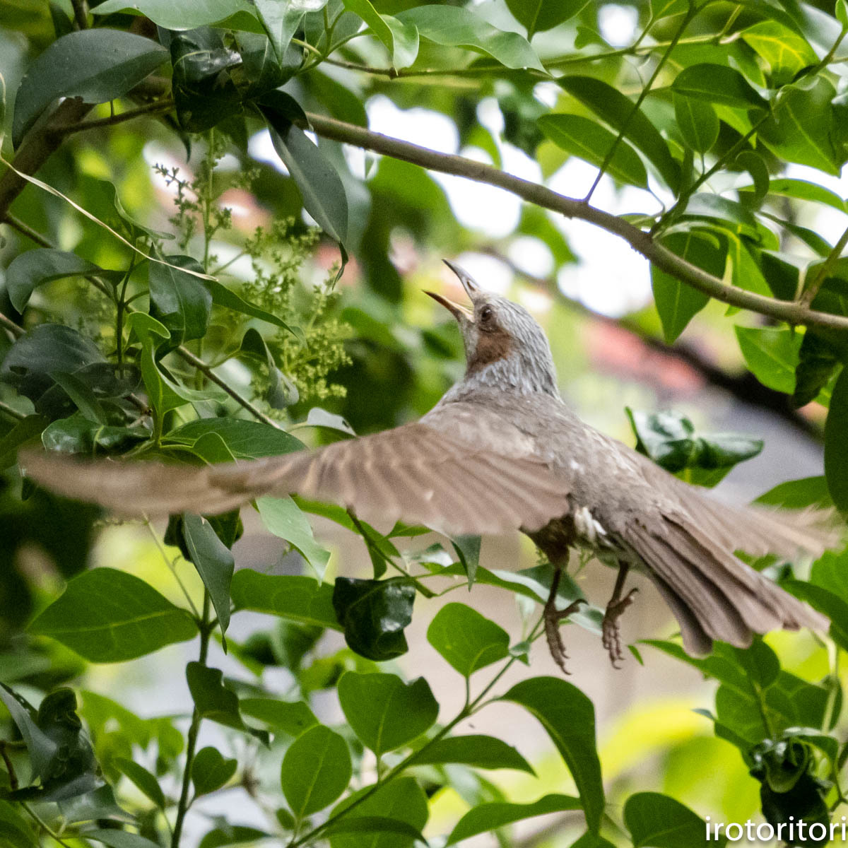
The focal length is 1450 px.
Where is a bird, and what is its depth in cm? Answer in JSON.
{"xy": [505, 486], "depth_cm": 61.7}
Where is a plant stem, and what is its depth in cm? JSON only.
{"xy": [641, 94], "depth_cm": 64.2}
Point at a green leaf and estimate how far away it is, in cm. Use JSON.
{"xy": [114, 617], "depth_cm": 66.7}
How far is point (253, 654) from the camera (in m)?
0.79
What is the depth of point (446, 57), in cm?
79.1
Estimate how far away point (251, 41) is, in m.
0.56
